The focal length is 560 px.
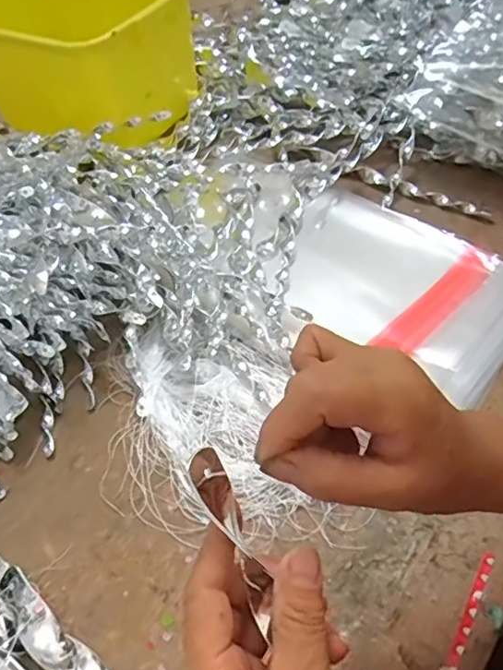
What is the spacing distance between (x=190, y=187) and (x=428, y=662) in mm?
520

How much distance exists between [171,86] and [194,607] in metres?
0.752

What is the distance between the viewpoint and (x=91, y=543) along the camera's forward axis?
1.377 ft

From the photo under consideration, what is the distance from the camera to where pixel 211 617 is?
0.767ft

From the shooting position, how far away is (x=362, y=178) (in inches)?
28.87

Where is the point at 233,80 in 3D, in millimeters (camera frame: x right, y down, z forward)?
(-30, -413, 890)

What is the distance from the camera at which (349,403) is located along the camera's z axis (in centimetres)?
22.8

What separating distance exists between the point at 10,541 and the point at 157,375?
18.0 cm

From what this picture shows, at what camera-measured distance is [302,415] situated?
0.757 ft

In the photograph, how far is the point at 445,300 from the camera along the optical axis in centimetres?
54.0

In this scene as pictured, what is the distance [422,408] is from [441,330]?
304 mm

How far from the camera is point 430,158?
0.747 meters

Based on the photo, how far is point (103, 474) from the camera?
45.3cm

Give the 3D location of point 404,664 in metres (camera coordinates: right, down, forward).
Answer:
(0.095, 0.205, 0.353)

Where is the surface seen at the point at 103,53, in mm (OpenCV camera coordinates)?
(-183, -349, 674)

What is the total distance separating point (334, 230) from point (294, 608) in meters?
0.496

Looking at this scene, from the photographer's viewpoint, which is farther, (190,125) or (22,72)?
(190,125)

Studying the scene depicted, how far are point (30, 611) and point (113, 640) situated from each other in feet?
0.190

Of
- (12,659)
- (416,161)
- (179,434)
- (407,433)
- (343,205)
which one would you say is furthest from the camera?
(416,161)

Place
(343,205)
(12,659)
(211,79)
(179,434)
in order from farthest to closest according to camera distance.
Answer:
(211,79) → (343,205) → (179,434) → (12,659)

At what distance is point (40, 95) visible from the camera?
77.7 cm

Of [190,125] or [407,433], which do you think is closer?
[407,433]

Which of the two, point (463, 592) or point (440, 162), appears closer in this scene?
point (463, 592)
